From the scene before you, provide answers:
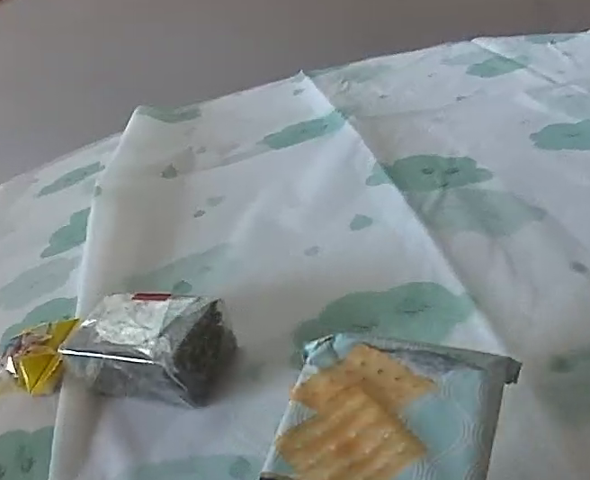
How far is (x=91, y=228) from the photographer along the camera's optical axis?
1.007 feet

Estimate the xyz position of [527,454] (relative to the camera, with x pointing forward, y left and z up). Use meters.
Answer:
(0.145, -0.070, -0.062)

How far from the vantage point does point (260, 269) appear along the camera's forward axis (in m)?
0.258

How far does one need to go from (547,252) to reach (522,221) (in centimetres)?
2.6

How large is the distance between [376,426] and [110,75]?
1131 mm

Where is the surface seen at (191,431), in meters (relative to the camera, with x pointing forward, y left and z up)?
(0.186, 0.038, -0.067)

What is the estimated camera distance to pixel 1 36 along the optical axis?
1.008 m

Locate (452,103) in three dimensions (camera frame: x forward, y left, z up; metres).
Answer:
(0.379, -0.109, 0.102)

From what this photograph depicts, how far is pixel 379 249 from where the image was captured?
0.815ft

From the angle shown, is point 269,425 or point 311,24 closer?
point 269,425

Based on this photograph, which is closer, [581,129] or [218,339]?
[218,339]

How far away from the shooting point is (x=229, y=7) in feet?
3.482

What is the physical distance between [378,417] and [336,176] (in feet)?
0.668

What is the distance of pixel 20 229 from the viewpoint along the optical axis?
1.299 ft

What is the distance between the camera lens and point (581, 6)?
110.1 centimetres

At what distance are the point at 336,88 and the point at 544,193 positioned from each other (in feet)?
0.762

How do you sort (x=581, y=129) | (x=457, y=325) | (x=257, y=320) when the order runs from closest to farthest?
(x=457, y=325) → (x=257, y=320) → (x=581, y=129)

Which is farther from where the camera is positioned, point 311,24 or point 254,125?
point 311,24

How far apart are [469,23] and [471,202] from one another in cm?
101.7

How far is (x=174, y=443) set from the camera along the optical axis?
18.4cm

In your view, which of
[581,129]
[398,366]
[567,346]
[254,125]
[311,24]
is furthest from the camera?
[311,24]

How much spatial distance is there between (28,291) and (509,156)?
29.2cm

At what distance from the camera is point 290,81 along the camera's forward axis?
500 mm
